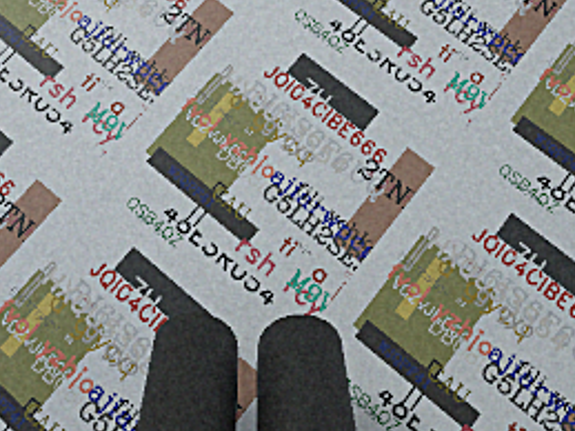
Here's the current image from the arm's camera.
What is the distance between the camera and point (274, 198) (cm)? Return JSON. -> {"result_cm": 14.2}
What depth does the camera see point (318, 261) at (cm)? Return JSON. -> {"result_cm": 14.1}
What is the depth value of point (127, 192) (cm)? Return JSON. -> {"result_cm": 14.1}
